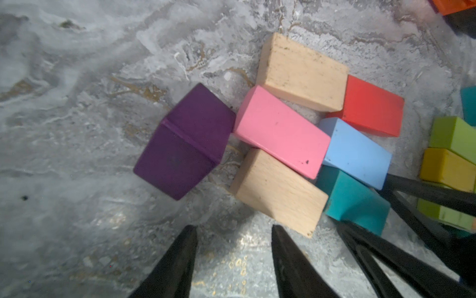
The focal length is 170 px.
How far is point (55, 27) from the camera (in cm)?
7.7
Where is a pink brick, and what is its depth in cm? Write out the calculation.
Pixel: (270, 125)
Endpoints: (270, 154), (295, 111)
Size in pixels = √((295 − 270)² + (154 − 111)²) = 50 px
Physical size ≈ 2.8 cm
Distance = focal length × physical size ÷ size in pixels = 170 × 2.8 ÷ 50 = 9.5 cm
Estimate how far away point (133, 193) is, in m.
0.088
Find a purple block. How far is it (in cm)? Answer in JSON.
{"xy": [182, 153], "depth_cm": 7.1}
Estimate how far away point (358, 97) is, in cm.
11.5
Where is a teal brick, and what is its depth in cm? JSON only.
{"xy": [354, 204], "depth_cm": 11.6}
